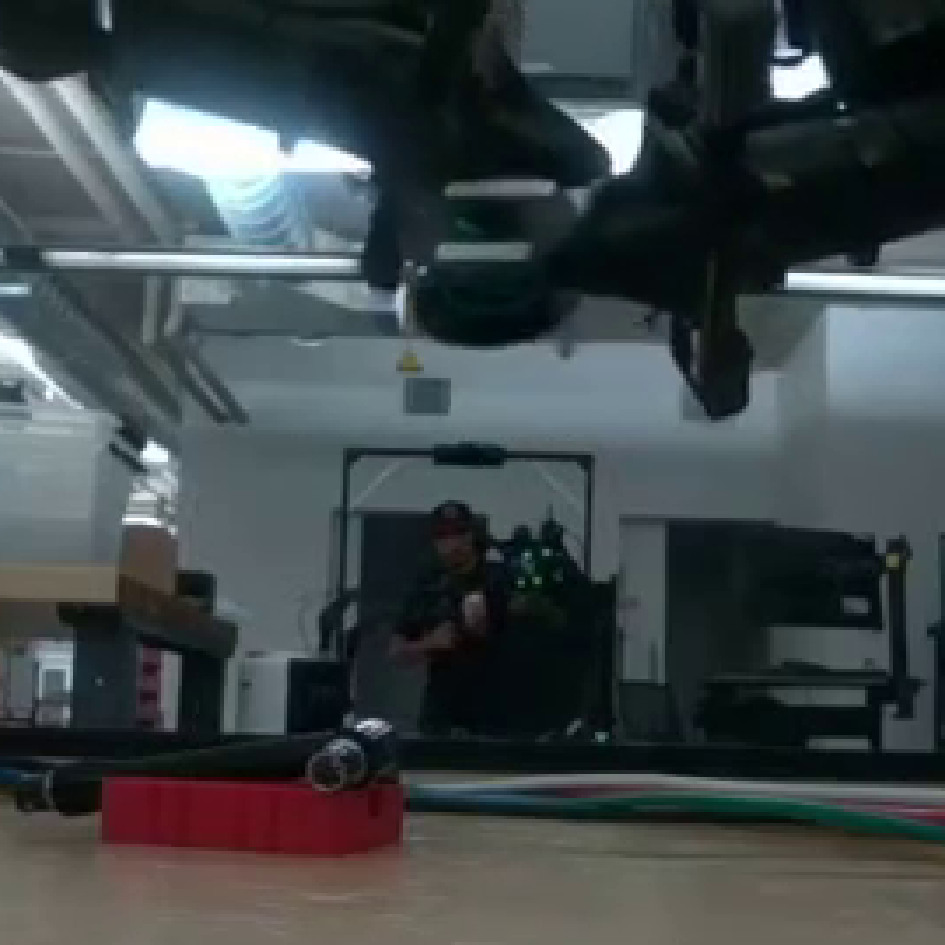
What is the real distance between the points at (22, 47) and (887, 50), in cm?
35.2
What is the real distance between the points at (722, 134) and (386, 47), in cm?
14.3
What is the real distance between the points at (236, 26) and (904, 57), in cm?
27.2
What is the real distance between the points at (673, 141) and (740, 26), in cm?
6.2
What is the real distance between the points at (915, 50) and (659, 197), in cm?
12.4
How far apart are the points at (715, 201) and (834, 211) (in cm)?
5.0
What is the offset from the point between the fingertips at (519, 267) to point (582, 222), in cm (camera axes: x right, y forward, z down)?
2.5, -0.7, -1.6
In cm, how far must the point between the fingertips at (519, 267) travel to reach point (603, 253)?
3.5
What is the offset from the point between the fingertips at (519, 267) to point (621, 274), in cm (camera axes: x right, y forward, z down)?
4.0, -0.6, 0.5
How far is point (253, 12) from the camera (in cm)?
45.9
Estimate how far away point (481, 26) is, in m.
0.43
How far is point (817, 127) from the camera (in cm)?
45.0
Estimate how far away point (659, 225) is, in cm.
43.9
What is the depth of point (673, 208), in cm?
43.5
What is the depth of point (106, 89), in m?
0.47
